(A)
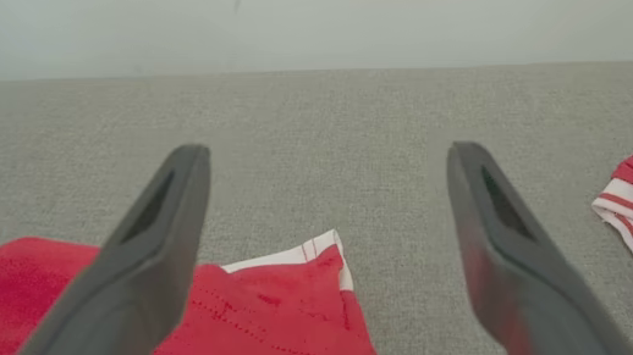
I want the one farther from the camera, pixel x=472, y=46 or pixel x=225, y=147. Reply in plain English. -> Measured from the camera, the farther of pixel x=472, y=46 and pixel x=225, y=147 is pixel x=472, y=46.
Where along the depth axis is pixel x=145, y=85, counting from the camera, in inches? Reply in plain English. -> Pixel x=145, y=85 has a depth from the camera of 17.6 in.
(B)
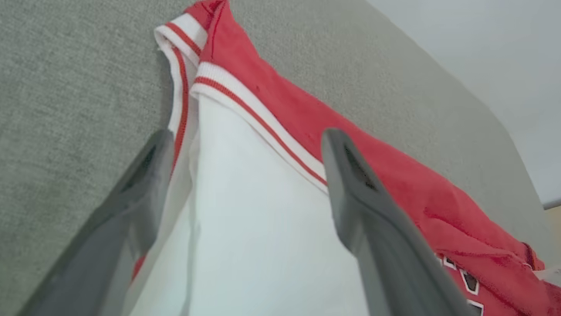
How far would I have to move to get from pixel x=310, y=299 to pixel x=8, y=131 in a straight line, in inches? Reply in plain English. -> The estimated distance from pixel x=8, y=131 to pixel x=310, y=299 is 5.3 in.
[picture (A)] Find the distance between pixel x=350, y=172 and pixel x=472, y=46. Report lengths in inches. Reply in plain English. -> Straight-line distance, pixel x=350, y=172 to pixel x=472, y=46: 12.0 in.
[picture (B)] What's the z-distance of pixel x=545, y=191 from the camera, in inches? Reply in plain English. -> The range from the camera to pixel x=545, y=191 is 51.8 in.
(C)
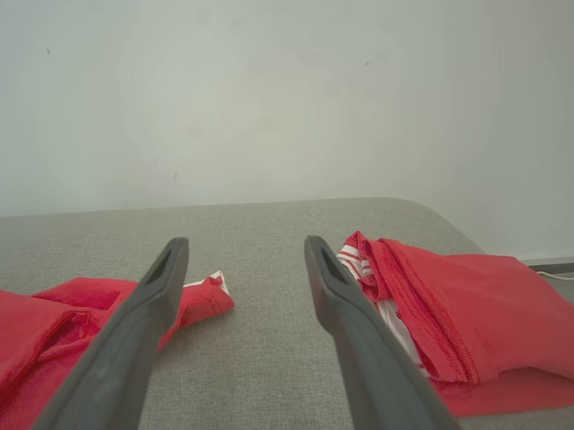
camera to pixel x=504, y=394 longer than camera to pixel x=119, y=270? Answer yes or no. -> No
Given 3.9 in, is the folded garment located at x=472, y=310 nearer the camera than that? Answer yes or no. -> No
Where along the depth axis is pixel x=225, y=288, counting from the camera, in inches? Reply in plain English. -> Looking through the camera, pixel x=225, y=288 is about 11.3 in away.
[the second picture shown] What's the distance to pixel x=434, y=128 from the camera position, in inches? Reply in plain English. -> Looking through the camera, pixel x=434, y=128 is about 14.5 in away.
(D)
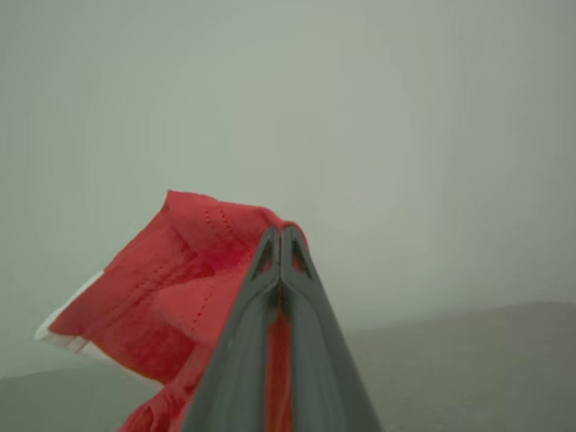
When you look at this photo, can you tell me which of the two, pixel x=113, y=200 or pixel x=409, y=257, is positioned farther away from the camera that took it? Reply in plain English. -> Of pixel x=113, y=200 and pixel x=409, y=257, the more remote from the camera is pixel x=409, y=257.
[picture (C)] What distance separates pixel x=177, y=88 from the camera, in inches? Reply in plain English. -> Along the camera's viewing axis, pixel x=177, y=88 is 20.0 in out.
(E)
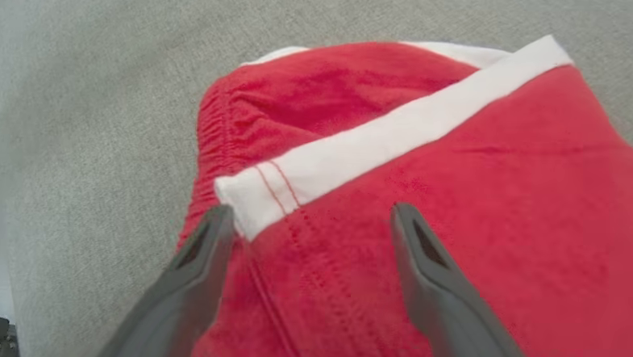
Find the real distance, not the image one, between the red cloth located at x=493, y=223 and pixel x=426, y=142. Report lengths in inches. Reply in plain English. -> The real-world distance between the red cloth located at x=493, y=223 and pixel x=426, y=142 is approximately 1.3 in.
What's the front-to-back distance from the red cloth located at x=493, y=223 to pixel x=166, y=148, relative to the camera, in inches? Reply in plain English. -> The extra depth of pixel x=166, y=148 over the red cloth located at x=493, y=223 is 2.4 in.
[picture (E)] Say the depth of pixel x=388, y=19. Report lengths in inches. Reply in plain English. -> By my estimate, pixel x=388, y=19 is 8.2 in from the camera.
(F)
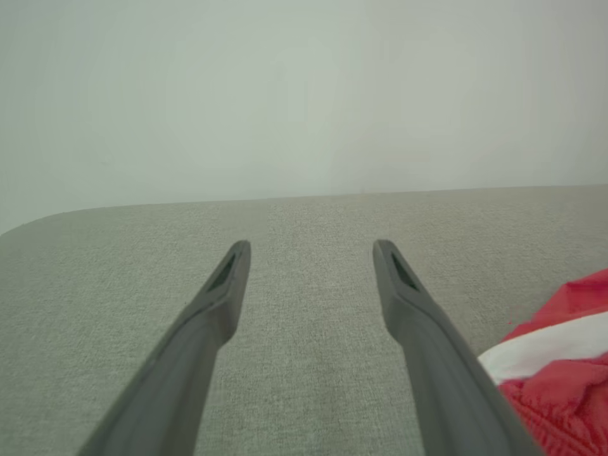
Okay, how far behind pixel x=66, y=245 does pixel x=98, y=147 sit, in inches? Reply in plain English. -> The depth gap between pixel x=66, y=245 and the farther pixel x=98, y=147 is 7.1 in.
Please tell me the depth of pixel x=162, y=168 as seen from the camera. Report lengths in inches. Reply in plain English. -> The camera sees pixel x=162, y=168 at a depth of 20.2 in.
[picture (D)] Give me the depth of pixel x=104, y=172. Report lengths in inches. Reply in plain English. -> From where the picture was taken, pixel x=104, y=172 is about 18.3 in away.
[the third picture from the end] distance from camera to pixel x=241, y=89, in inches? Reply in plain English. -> Pixel x=241, y=89 sits 19.3 in from the camera.
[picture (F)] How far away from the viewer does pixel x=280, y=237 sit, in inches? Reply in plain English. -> Pixel x=280, y=237 has a depth from the camera of 11.8 in.
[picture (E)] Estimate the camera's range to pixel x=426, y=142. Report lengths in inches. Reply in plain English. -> In camera coordinates, pixel x=426, y=142 has a depth of 5.2 in.
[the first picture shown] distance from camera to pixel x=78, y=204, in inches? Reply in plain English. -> By my estimate, pixel x=78, y=204 is 13.0 in from the camera.
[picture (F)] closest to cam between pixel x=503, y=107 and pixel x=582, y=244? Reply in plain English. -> From the camera's viewpoint, the closer of pixel x=503, y=107 and pixel x=582, y=244 is pixel x=582, y=244.
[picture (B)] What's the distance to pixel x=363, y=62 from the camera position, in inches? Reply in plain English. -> By my estimate, pixel x=363, y=62 is 12.7 in from the camera.
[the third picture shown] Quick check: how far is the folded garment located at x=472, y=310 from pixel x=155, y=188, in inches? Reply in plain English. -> The straight-line distance between the folded garment located at x=472, y=310 and pixel x=155, y=188 is 22.1 in.
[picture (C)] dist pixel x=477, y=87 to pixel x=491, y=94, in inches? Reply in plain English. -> Between pixel x=477, y=87 and pixel x=491, y=94, the distance is 1.4 in.
